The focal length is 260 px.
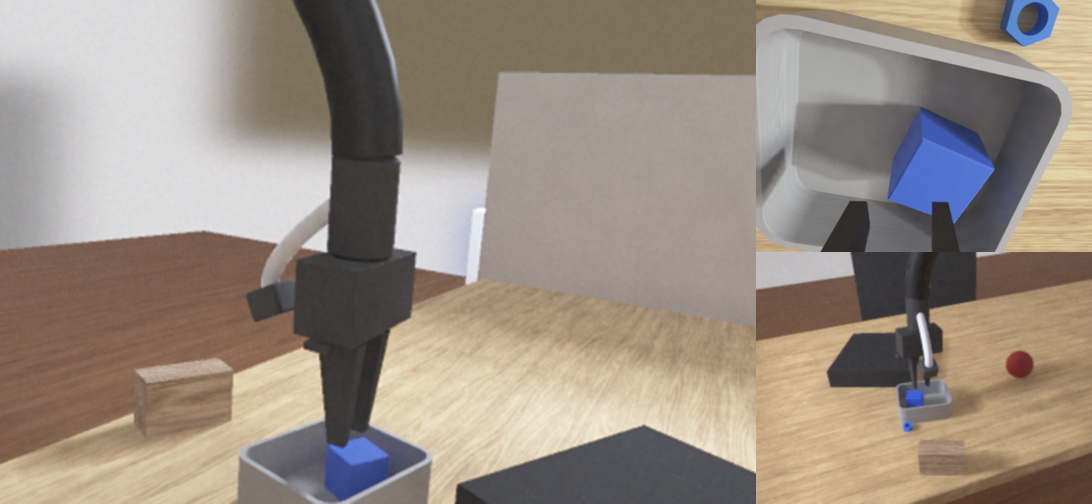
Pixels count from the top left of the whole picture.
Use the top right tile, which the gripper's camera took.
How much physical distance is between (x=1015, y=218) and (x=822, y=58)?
0.113 meters

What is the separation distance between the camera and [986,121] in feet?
0.443

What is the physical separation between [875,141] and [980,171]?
2.32 inches

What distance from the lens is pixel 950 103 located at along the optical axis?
0.130 metres

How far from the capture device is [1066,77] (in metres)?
0.129

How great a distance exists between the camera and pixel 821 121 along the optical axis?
133 millimetres

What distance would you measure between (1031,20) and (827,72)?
0.313 feet

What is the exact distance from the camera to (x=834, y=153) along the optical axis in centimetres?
14.1

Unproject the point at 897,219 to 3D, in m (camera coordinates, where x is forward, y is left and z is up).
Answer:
(0.146, 0.015, -0.052)

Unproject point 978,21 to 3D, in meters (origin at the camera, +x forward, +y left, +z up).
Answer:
(0.117, -0.024, 0.046)

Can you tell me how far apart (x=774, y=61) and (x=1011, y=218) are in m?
0.116

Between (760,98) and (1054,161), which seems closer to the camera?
(760,98)

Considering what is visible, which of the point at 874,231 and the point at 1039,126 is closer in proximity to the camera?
the point at 1039,126

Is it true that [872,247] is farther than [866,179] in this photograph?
No

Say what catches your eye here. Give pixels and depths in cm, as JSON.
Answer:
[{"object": "tray", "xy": [866, 116], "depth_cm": 13.2}, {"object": "nut", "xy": [1039, 28], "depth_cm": 11.3}, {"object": "block", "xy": [938, 164], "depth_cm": 10.6}]

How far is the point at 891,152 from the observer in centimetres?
14.2

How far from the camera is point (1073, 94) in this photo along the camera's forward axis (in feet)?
0.438

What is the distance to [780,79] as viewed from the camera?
0.104 metres
